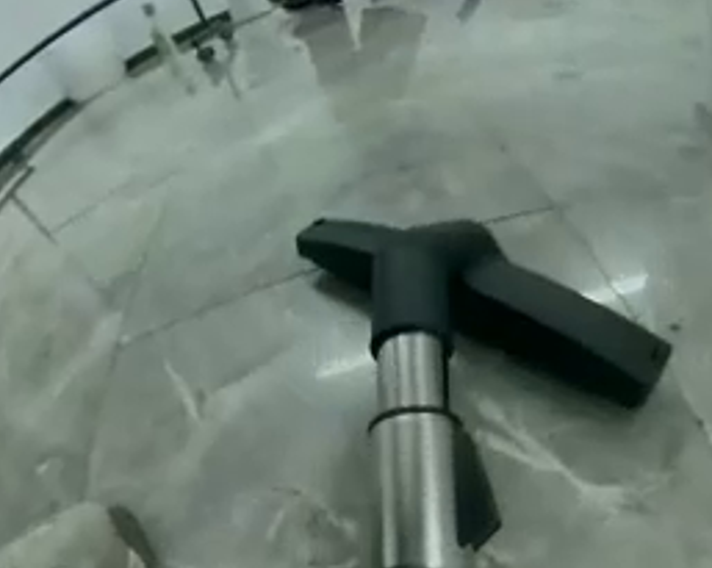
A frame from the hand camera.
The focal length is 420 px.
1. From the camera's point of view, which is nearer: pixel <580, 92> or pixel <131, 325>?
pixel <131, 325>
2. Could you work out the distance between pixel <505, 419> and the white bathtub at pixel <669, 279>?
no white bathtub in view
3. Let me know the depth of pixel <641, 361>.
0.179 m
4. Which of pixel <419, 544> and the nozzle at pixel <475, 300> is at the front, depth-wise?
pixel <419, 544>
